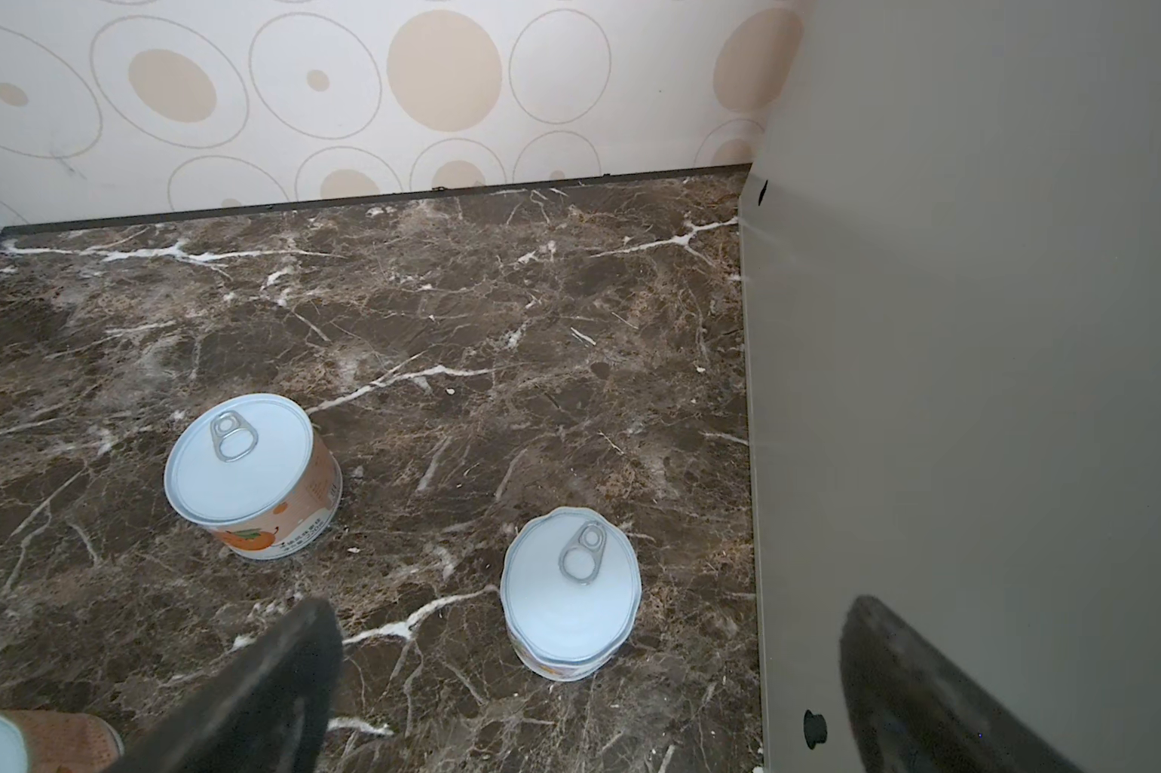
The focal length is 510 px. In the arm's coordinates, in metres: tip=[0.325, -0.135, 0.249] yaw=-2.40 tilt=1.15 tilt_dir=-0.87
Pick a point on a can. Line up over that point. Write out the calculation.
Can: at (255, 477)
Spot straight below the gripper: (539, 729)
Error right in the picture ≈ -0.166 m
Error up in the picture ≈ 0.105 m
Picture right, in the arm's axes = (cos(yaw), sin(yaw)) = (cos(-2.40), sin(-2.40)) = (-0.737, -0.675)
Picture up, in the arm's axes = (-sin(yaw), cos(yaw)) = (0.675, -0.737)
Move = error right * picture right + error up * picture up = -0.166 * (-0.737, -0.675) + 0.105 * (0.675, -0.737) = (0.193, 0.035) m
Goal = tip + move = (0.325, -0.135) + (0.193, 0.035) = (0.518, -0.100) m
Distance to move = sqrt(0.193^2 + 0.035^2) = 0.196 m
Lined up before moving (within 0.02 m)? 0.196 >= 0.02, so no
